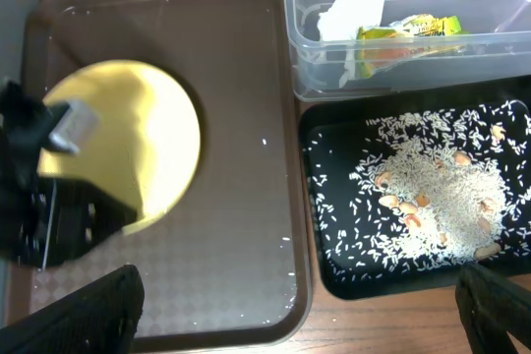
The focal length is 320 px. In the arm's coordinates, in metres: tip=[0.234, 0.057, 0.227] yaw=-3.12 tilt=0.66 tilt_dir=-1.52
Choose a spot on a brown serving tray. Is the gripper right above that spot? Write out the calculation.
Brown serving tray: pixel (218, 257)
Going straight down, the gripper lands at: (299, 262)
Error right in the image ≈ -0.082 m
Error up in the image ≈ 0.005 m
Image right, in the arm's axes = (cos(yaw), sin(yaw)) = (cos(-3.12), sin(-3.12)) = (-1.000, -0.022)
Image up, in the arm's axes = (-sin(yaw), cos(yaw)) = (0.022, -1.000)
Move = error right × image right + error up × image up = -0.082 × (-1.000, -0.022) + 0.005 × (0.022, -1.000) = (0.082, -0.003) m
Target = tip + move = (0.234, 0.057) + (0.082, -0.003) = (0.316, 0.054) m
Distance to move = √(0.082² + (-0.003)²) = 0.082 m
Lined up (within 0.02 m)? 0.082 ≥ 0.02, so no
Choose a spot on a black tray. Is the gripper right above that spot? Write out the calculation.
Black tray: pixel (333, 121)
Going straight down, the gripper lands at: (299, 262)
Error right in the image ≈ 0.037 m
Error up in the image ≈ 0.148 m
Image right, in the arm's axes = (cos(yaw), sin(yaw)) = (cos(-3.12), sin(-3.12)) = (-1.000, -0.022)
Image up, in the arm's axes = (-sin(yaw), cos(yaw)) = (0.022, -1.000)
Move = error right × image right + error up × image up = 0.037 × (-1.000, -0.022) + 0.148 × (0.022, -1.000) = (-0.034, -0.149) m
Target = tip + move = (0.234, 0.057) + (-0.034, -0.149) = (0.200, -0.092) m
Distance to move = √((-0.034)² + (-0.149)²) = 0.153 m
Lined up (within 0.02 m)? 0.153 ≥ 0.02, so no
